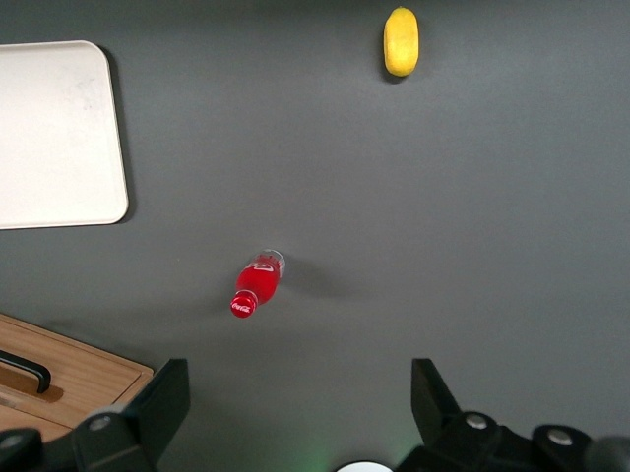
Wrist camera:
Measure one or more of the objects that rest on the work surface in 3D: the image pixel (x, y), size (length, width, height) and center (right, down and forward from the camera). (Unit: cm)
red Coca-Cola bottle: [257, 283]; [4.8, 4.3, 18.2]; [-7.2, 5.4, 52.6] cm

